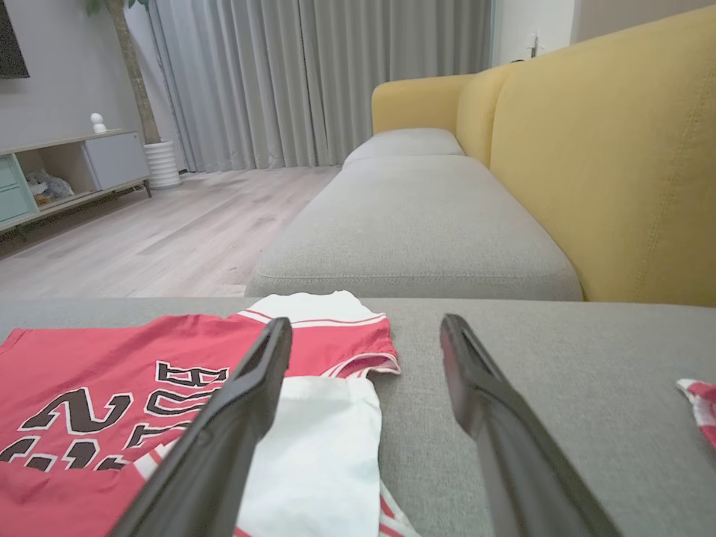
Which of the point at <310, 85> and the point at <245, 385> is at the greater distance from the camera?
point at <310, 85>
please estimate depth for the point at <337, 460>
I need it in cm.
19.6
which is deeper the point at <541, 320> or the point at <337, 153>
point at <337, 153>
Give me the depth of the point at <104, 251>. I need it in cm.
181.4
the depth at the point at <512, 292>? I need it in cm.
53.9
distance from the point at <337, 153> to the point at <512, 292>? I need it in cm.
333.9
